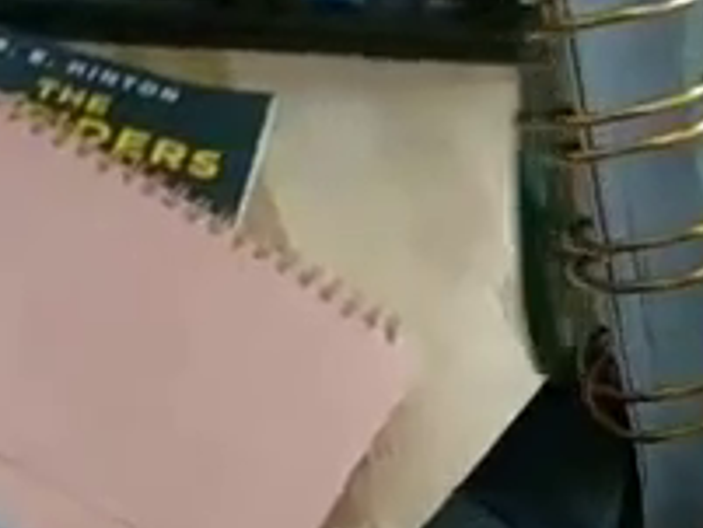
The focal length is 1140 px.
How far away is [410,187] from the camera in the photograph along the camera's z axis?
0.476 metres

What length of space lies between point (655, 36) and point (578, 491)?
31mm

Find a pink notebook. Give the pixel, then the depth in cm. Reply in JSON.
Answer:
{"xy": [64, 361], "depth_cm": 34.8}

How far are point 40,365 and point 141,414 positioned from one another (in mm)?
31

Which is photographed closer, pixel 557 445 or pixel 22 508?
pixel 557 445

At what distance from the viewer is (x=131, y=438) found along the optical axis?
336 millimetres

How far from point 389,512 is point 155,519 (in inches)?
3.03

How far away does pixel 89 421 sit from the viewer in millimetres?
337

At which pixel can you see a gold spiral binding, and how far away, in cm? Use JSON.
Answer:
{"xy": [627, 117], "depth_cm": 7.5}

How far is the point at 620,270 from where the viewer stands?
78 mm

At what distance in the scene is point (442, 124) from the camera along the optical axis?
0.510 m

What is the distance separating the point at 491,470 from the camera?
0.080 metres

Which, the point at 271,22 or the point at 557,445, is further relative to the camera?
the point at 271,22

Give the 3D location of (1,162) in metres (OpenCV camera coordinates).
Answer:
(-0.108, -0.033, 0.391)

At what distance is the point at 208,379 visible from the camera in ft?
1.170

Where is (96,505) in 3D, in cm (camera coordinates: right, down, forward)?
(-6.4, 6.3, 32.0)

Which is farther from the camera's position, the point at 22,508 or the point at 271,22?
the point at 271,22

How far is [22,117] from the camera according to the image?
0.407m
